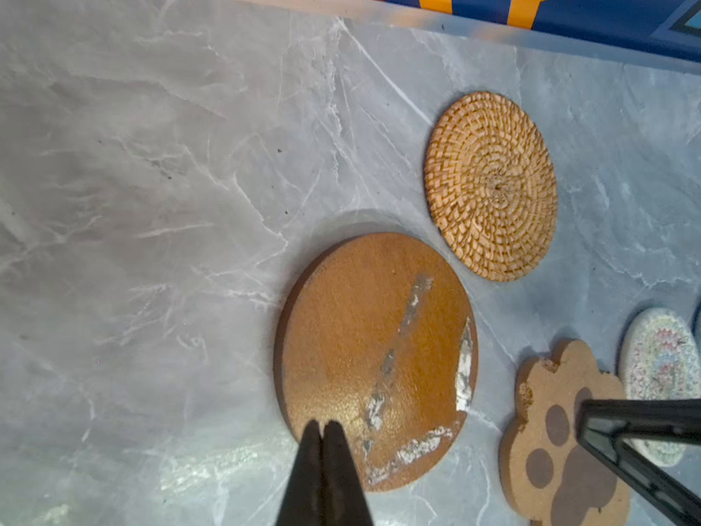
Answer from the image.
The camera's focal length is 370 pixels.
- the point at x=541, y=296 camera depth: 250 mm.
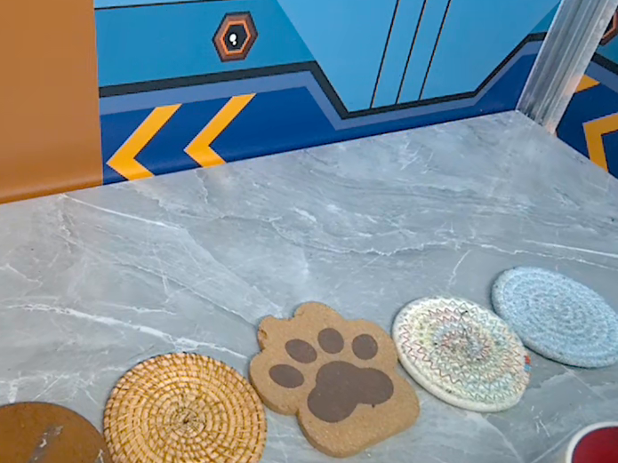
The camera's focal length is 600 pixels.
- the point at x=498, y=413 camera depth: 442 mm.
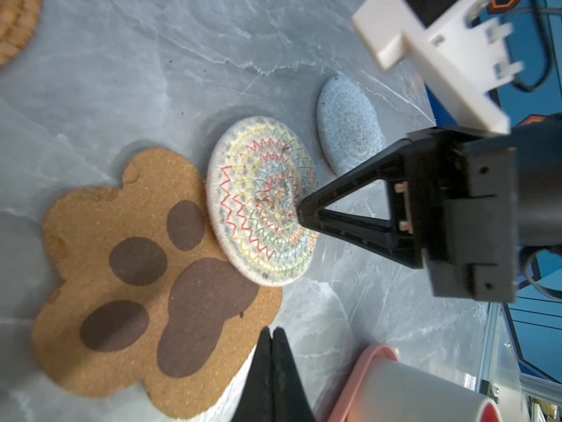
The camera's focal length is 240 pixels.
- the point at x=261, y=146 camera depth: 156 mm.
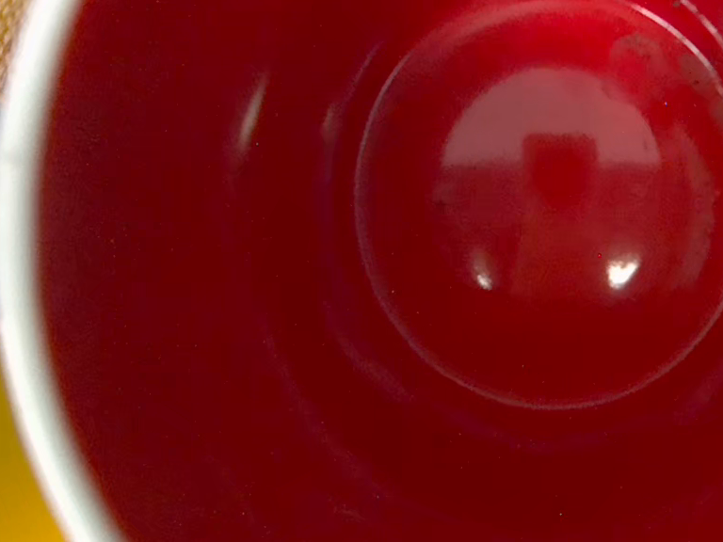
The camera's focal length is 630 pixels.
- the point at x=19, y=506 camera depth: 197 mm.
